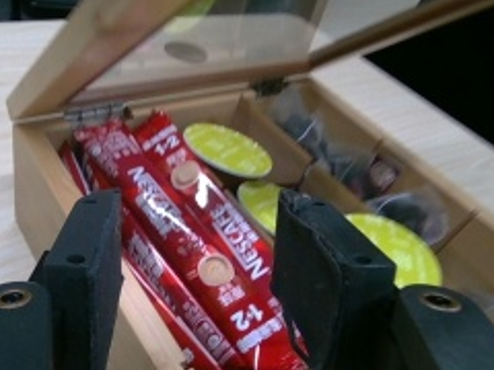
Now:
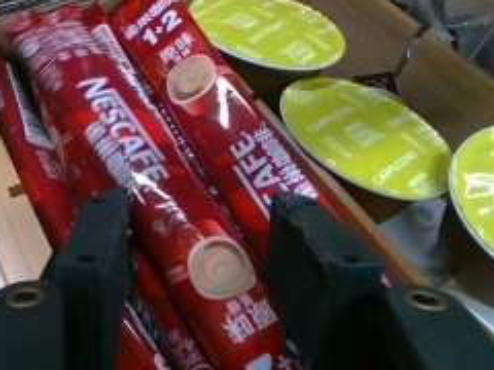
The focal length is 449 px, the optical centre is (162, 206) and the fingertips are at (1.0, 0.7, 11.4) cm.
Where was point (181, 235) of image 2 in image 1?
[194, 254]
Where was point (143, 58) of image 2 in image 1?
[156, 161]
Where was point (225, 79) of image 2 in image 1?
[206, 176]
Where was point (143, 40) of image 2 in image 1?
[155, 150]
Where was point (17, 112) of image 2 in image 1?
[82, 183]
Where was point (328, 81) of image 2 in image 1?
[263, 183]
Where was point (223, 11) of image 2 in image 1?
[203, 137]
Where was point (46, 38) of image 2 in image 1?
[104, 141]
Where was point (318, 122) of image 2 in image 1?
[259, 205]
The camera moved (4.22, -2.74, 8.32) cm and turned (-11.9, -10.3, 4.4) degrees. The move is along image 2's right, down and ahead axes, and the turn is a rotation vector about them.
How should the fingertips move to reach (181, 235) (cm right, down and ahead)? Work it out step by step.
In image 1: (194, 254)
Lens distortion: small
Corrected for the turn = (194, 254) rotated by (11.9, 10.3, -4.4) degrees = (277, 154)
Parallax in x = 277 - 181 = 96 px
Pixels from centre = 277 - 162 = 115 px
Depth = (focal length * move right - pixels from centre * move ahead) / parallax = (449 * 4.22 - 115 * 8.32) / 96 = (1894.78 - 956.8) / 96 = 937.98 / 96 = 9.8 cm
Right of the camera = (x - centre x) * depth / focal length = (181 - 162) * 9.8 / 449 = 0.4 cm
Down from the camera = (y - centre y) * depth / focal length = (235 - 206) * 9.8 / 449 = 0.6 cm
From the fingertips = (right, down, depth) - fingertips = (0.4, 0.6, 9.8) - (1.0, 0.7, 11.4) = (-0.6, -0.1, -1.6) cm
Would the fingertips close on that exact spot? yes
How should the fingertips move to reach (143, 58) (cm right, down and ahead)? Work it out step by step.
In image 1: (156, 161)
Lens distortion: small
Corrected for the turn = (156, 161) rotated by (11.9, 10.3, -4.4) degrees = (232, 59)
Parallax in x = 232 - 143 = 89 px
Pixels from centre = 232 - 162 = 70 px
Depth = (focal length * move right - pixels from centre * move ahead) / parallax = (449 * 4.22 - 70 * 8.32) / 89 = (1894.78 - 582.4) / 89 = 1312.38 / 89 = 14.7 cm
Right of the camera = (x - centre x) * depth / focal length = (143 - 162) * 14.7 / 449 = -0.6 cm
Down from the camera = (y - centre y) * depth / focal length = (58 - 206) * 14.7 / 449 = -4.8 cm
From the fingertips = (right, down, depth) - fingertips = (-0.6, -4.8, 14.7) - (1.0, 0.7, 11.4) = (-1.6, -5.5, 3.3) cm
Would the fingertips close on that exact spot? no
